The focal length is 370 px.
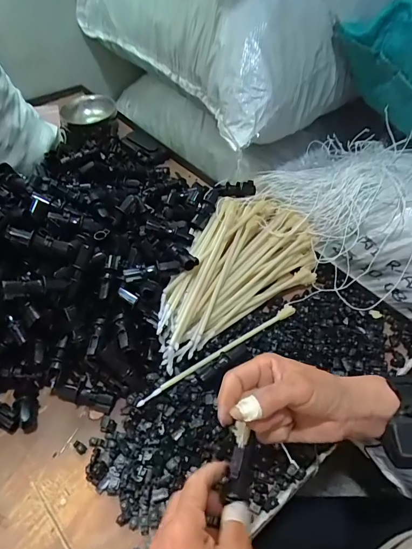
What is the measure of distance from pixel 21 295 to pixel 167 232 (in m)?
0.19

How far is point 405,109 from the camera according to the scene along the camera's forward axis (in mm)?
528

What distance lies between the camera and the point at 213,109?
1.756 ft

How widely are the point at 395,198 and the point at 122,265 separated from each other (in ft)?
1.26

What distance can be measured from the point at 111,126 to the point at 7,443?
2.023ft

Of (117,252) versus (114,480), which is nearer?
(114,480)

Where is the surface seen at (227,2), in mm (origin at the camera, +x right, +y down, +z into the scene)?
(27, -347, 472)

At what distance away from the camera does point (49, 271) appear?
447 millimetres

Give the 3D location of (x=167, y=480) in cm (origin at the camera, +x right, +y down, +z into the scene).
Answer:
(-3.7, 20.2, 36.2)

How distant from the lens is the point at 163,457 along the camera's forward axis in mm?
373

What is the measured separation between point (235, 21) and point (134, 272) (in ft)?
1.11

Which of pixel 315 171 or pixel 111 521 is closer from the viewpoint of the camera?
pixel 111 521

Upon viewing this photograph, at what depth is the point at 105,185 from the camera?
2.050 feet

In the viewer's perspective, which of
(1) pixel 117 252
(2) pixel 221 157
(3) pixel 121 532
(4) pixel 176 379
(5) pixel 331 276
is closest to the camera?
(3) pixel 121 532

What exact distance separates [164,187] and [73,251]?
245 mm

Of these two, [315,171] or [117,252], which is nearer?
[117,252]

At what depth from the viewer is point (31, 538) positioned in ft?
1.11

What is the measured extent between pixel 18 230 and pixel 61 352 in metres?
0.15

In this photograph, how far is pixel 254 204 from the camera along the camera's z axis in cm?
52.9

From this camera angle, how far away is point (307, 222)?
527mm

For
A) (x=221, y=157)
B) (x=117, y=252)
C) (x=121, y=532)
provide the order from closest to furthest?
1. (x=121, y=532)
2. (x=117, y=252)
3. (x=221, y=157)

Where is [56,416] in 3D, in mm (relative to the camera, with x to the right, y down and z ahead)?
(-168, 159, 415)

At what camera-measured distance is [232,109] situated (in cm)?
48.5
